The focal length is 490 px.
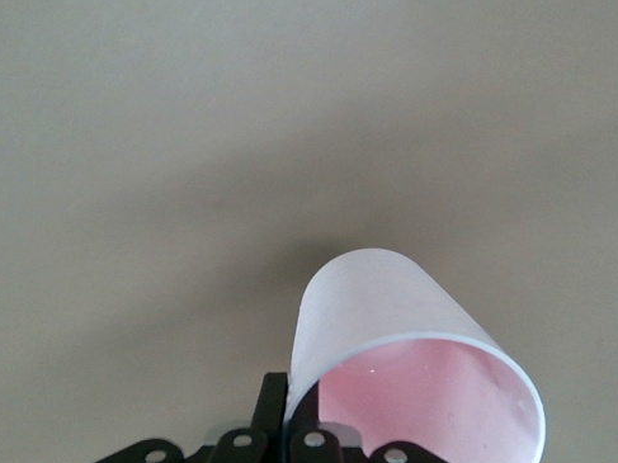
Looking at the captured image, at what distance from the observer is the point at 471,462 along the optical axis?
0.160 m

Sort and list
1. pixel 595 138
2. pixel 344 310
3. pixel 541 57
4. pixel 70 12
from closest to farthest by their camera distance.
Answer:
pixel 344 310 < pixel 70 12 < pixel 541 57 < pixel 595 138

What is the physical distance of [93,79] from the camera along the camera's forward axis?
293 millimetres

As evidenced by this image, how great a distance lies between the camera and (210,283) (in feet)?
1.120

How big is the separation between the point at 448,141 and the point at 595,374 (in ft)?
0.769

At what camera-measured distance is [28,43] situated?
0.284m

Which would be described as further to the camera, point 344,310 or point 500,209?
point 500,209

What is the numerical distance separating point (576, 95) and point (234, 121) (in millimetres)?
224

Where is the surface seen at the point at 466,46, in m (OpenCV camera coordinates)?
(0.098, -0.116, 0.301)

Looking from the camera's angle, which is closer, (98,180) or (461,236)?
(98,180)

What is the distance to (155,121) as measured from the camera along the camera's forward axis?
0.995 feet

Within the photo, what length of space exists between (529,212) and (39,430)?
15.37 inches

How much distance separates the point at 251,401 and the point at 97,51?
26.3 centimetres

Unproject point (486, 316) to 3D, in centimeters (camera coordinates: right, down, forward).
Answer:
(13.3, 6.4, 36.6)

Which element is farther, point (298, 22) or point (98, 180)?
point (98, 180)

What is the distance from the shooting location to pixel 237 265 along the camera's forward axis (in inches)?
13.33

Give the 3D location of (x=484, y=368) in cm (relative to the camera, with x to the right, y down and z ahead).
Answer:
(6.1, 4.8, 17.0)

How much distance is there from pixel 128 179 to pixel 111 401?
16.9 centimetres

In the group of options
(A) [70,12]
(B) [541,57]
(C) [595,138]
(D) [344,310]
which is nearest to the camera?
(D) [344,310]

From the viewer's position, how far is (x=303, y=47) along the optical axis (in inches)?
11.61

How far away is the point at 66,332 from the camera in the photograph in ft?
1.135

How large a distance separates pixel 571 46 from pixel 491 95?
0.194 feet

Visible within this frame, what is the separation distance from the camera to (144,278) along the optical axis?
1.105 ft
